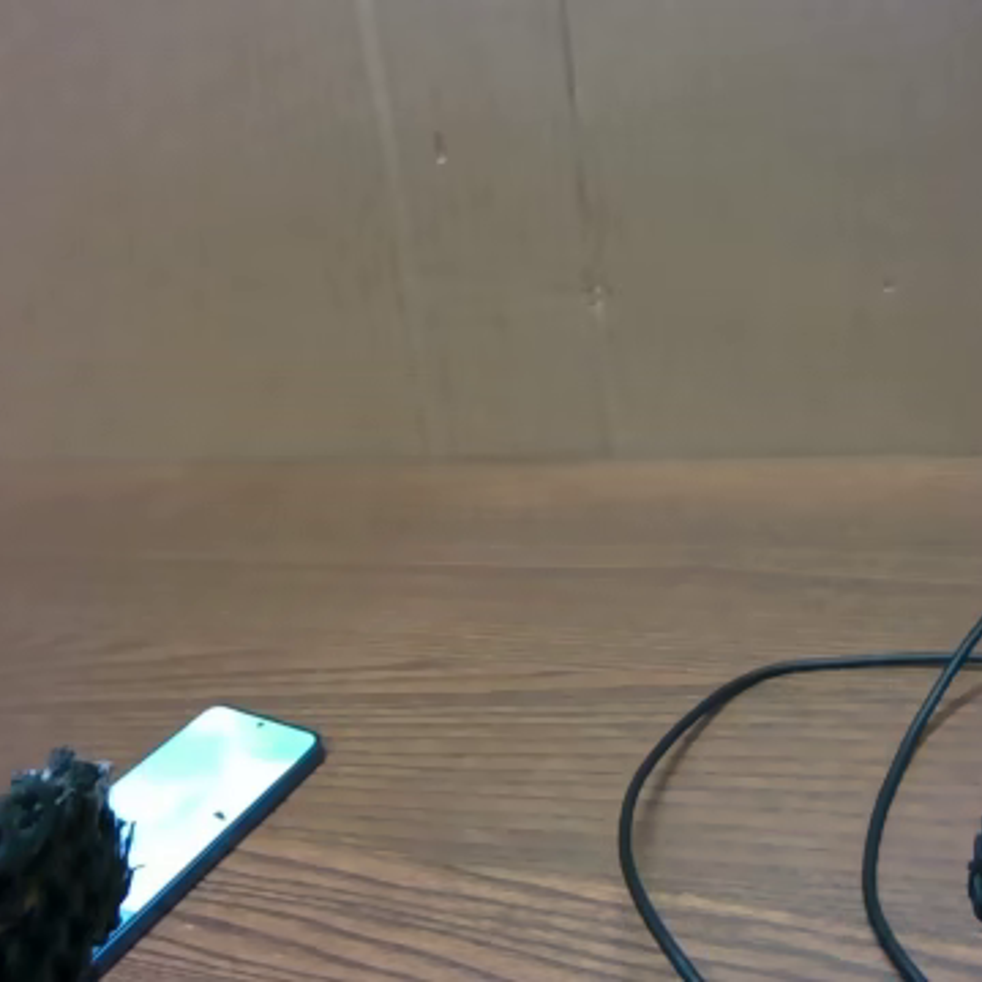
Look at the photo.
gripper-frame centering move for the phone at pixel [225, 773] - Left by 6 in, down by 8 in.
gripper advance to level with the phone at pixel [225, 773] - 9 in.
